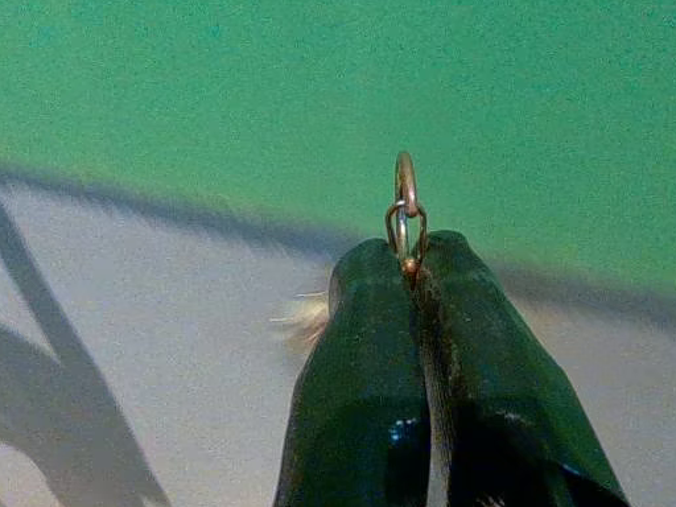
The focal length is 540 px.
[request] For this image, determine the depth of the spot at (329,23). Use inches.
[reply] 5.5 inches
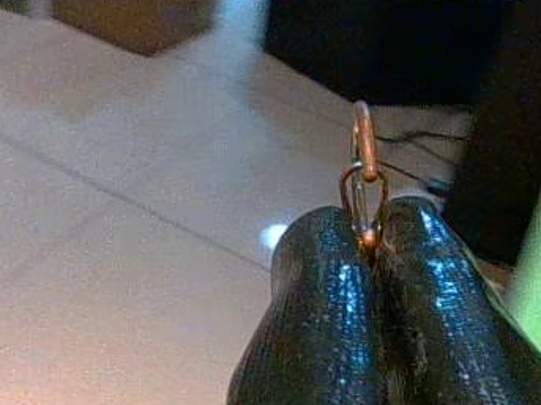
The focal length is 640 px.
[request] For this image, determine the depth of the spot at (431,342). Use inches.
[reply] 2.6 inches
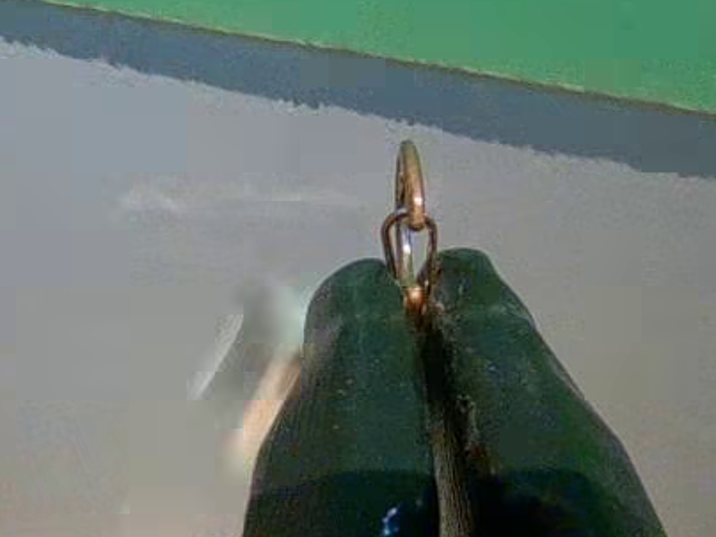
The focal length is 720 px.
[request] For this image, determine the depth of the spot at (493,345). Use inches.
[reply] 2.9 inches
